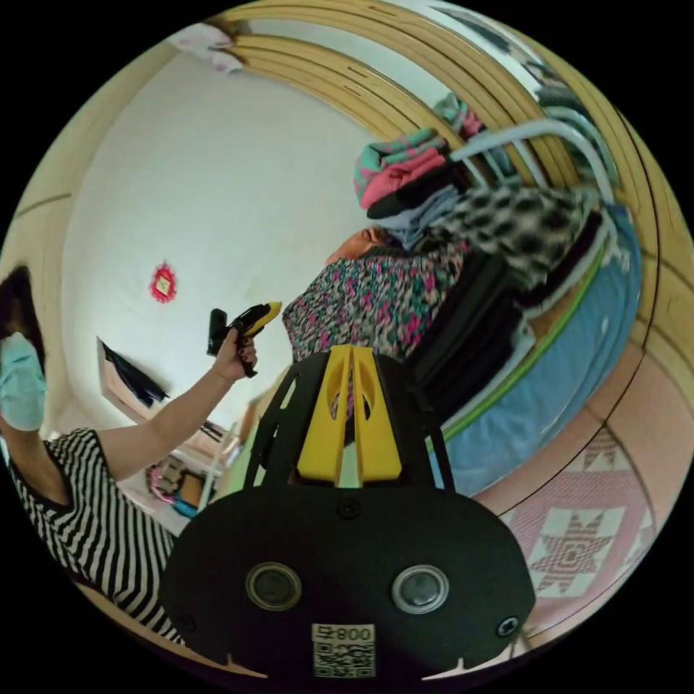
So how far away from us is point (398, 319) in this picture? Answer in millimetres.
~265 mm.

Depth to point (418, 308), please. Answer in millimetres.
~244 mm.

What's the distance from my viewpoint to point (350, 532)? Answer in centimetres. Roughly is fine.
~4 cm.

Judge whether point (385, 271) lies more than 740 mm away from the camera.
No.

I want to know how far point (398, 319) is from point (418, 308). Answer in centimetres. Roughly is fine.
~3 cm.

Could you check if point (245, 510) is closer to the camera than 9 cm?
Yes.

